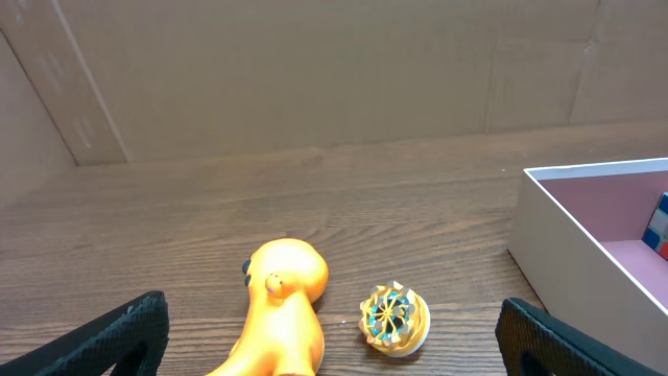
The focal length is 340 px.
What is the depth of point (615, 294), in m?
0.197
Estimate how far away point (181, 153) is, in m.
0.628
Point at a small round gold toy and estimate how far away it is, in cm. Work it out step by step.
Location: (395, 322)
Endpoints: (368, 300), (423, 341)
Size in the image = sqrt((423 - 368)^2 + (341 - 300)^2) = 69 px
Actual size: about 5.0 cm
Distance = focal length * actual size / size in the image = 340 * 5.0 / 69 = 24.6 cm
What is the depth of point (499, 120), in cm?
58.5
